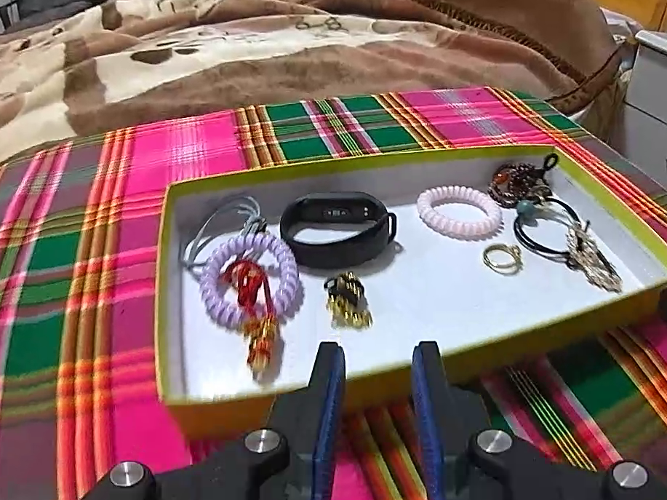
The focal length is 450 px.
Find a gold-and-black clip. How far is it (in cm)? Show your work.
Position in the image: (346, 300)
Endpoints: (339, 274), (354, 329)
Size in pixels = √((354 - 339)² + (329 - 274)²) = 57 px
Physical size ≈ 2.8 cm
Distance = focal length · physical size / size in pixels = 450 · 2.8 / 57 = 22.1 cm
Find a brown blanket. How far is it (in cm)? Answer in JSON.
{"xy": [214, 51], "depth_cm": 70.0}
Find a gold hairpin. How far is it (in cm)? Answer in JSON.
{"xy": [577, 244], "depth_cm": 27.5}
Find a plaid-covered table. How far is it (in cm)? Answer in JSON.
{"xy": [46, 284], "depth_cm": 21.3}
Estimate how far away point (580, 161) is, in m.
0.387
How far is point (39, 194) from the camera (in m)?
0.280
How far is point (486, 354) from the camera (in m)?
0.184
